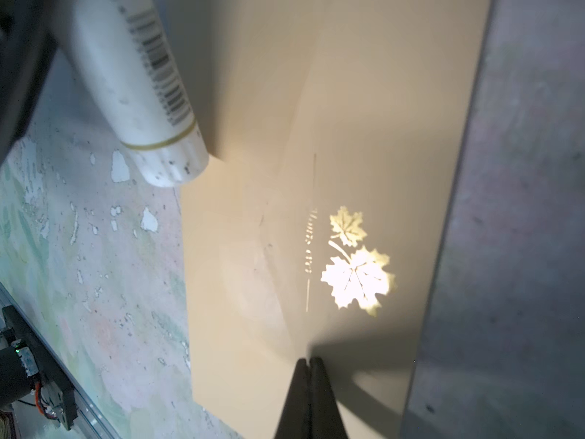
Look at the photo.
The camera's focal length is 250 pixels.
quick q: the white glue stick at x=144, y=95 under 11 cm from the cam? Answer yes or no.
yes

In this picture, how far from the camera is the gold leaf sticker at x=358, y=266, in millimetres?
78 mm

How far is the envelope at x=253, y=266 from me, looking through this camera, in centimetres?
10.3 cm

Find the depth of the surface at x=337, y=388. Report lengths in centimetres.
9.1 cm

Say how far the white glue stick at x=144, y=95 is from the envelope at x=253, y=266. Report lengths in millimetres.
64 mm

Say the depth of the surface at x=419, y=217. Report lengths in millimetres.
66 mm

